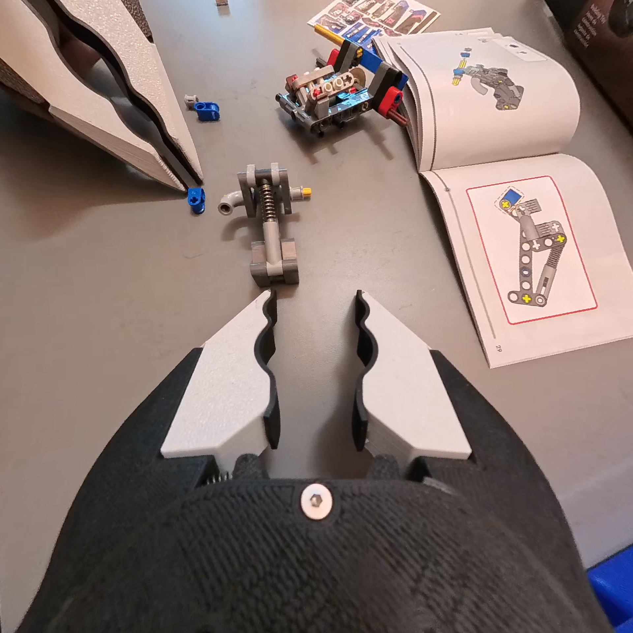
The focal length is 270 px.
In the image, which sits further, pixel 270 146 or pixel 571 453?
pixel 270 146

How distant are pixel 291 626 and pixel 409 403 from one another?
0.165 ft

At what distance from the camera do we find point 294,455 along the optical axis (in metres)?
0.133

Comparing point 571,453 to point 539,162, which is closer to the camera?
point 571,453

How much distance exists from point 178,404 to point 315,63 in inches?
10.34

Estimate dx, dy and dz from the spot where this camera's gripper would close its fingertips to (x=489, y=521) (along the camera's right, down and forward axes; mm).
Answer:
(31, 52, -105)

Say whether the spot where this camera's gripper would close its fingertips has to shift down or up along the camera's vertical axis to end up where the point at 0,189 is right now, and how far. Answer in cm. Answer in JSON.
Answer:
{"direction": "up", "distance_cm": 6.7}

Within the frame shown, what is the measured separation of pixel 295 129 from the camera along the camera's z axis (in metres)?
0.190

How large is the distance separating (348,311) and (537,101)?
0.184m

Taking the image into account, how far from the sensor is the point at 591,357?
0.150 meters

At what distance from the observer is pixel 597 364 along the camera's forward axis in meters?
0.149

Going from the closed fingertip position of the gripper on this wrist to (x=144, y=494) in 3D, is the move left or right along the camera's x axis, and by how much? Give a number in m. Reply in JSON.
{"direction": "left", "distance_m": 0.035}

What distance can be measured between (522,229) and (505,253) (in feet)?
0.061

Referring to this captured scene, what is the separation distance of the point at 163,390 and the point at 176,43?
28.0 cm

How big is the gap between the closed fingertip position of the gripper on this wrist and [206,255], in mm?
72

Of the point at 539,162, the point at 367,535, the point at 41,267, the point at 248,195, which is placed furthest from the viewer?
the point at 539,162

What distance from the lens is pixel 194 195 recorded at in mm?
164

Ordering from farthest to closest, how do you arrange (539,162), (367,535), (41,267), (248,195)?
(539,162)
(41,267)
(248,195)
(367,535)

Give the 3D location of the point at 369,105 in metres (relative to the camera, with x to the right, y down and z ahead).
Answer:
(0.035, -0.142, 0.178)

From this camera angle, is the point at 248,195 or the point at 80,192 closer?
the point at 248,195

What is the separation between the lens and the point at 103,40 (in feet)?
0.424

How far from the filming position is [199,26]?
0.216 m

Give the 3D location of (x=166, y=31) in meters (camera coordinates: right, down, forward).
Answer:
(-0.120, -0.229, 0.213)

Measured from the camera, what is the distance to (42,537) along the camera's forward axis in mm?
121

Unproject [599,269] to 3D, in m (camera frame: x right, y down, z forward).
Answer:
(0.170, -0.028, 0.160)

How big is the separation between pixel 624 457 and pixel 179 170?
304 millimetres

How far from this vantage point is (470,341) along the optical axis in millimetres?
151
